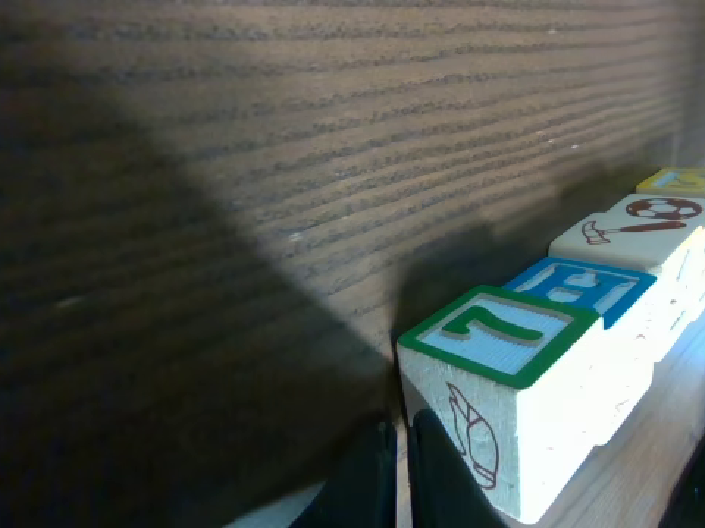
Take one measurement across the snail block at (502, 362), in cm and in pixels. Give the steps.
Actual span ≈ 4.3 cm
Edge pixels: (450, 305), (587, 454)
Span in pixels = sqrt((587 - 450)^2 + (454 - 305)^2) = 202 px
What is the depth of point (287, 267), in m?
0.076
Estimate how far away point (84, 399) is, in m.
0.059
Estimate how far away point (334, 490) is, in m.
0.063
